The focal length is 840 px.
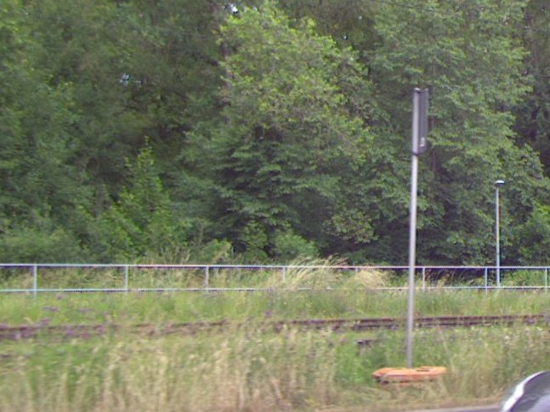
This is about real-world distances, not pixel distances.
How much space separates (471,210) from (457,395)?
72.6ft

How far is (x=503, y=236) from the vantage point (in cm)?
2970

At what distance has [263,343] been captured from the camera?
805 centimetres

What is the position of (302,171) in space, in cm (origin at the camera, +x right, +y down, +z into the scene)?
(101, -113, 2880)

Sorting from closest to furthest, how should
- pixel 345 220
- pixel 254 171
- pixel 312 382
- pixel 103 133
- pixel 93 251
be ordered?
1. pixel 312 382
2. pixel 93 251
3. pixel 254 171
4. pixel 345 220
5. pixel 103 133

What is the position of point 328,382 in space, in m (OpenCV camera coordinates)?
(0.50, 1.56, 7.73)

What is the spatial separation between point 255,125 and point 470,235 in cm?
854

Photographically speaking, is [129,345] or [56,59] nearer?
[129,345]

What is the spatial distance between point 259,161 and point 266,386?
2188 cm

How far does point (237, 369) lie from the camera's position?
7668mm

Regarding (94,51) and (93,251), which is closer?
(93,251)

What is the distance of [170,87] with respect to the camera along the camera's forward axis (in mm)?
44976

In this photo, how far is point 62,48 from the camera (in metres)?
41.7

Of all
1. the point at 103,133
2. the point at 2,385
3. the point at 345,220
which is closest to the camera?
the point at 2,385

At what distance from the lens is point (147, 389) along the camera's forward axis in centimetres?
741

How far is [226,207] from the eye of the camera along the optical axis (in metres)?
30.9

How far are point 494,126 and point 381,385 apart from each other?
20.7 m

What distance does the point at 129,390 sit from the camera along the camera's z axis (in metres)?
7.45

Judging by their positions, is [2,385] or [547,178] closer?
[2,385]

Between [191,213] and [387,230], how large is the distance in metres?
7.86

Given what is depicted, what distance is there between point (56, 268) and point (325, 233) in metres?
12.8

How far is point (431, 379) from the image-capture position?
830cm

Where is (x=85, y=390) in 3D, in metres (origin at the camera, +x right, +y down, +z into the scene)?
(-1.53, 1.48, 7.39)
